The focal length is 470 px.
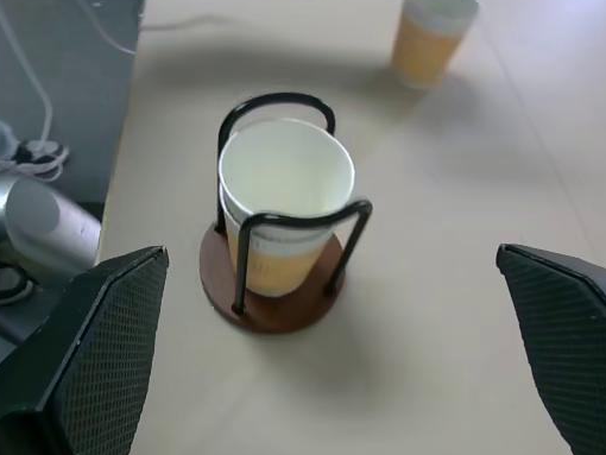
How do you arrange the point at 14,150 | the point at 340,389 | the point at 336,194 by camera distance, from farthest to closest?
the point at 14,150, the point at 340,389, the point at 336,194

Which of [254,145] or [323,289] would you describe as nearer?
[254,145]

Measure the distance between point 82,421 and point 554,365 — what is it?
78 millimetres

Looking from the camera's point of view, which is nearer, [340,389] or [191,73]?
[340,389]

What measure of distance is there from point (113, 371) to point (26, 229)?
0.458m

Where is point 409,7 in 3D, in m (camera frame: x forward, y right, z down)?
(0.421, 0.096, -0.200)

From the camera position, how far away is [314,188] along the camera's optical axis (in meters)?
0.270

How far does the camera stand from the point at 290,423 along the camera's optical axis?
28.8 centimetres

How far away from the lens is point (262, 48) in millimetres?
472

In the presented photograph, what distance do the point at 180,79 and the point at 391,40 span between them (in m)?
0.232

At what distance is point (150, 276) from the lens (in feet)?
0.303

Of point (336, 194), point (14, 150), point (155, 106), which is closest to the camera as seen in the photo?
point (336, 194)

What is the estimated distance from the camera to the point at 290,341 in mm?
315

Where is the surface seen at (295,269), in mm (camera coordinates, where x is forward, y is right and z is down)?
(279, -5, 24)

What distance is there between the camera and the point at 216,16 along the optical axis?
1.616 feet

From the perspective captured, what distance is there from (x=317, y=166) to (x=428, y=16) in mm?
234

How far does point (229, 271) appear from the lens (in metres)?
0.330

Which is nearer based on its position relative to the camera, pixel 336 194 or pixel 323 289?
pixel 336 194

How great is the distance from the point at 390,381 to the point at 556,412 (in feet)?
0.762

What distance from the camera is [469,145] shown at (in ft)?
1.421

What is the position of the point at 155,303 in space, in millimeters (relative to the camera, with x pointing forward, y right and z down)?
(95, -30, 15)

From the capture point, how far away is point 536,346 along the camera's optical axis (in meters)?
0.093

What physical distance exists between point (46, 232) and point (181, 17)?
26.7 centimetres
